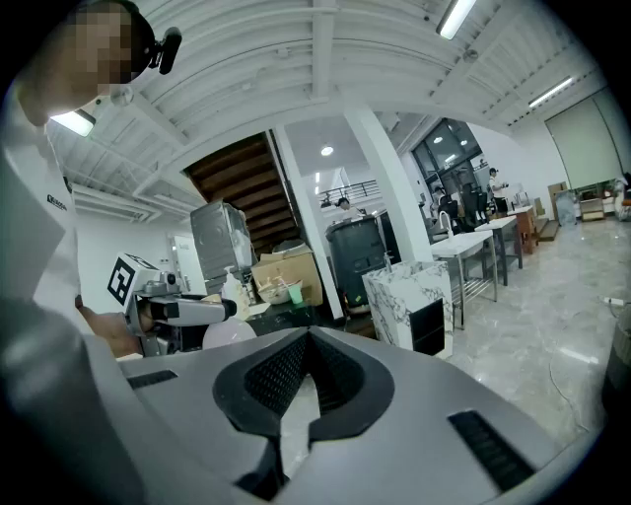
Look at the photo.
* **the surface at column 388, row 165 compared to the surface at column 363, row 227, nearer:** the surface at column 388, row 165
* **closer to camera (the surface at column 361, row 303 vs the surface at column 443, row 203):** the surface at column 361, row 303
* **Euclidean distance the surface at column 363, row 227 to the surface at column 183, row 227:** 3.7 metres
* **the surface at column 183, row 227 distance from lens:** 2.8 metres
* **more distant: the surface at column 258, row 144 or the surface at column 350, row 345:** the surface at column 258, row 144
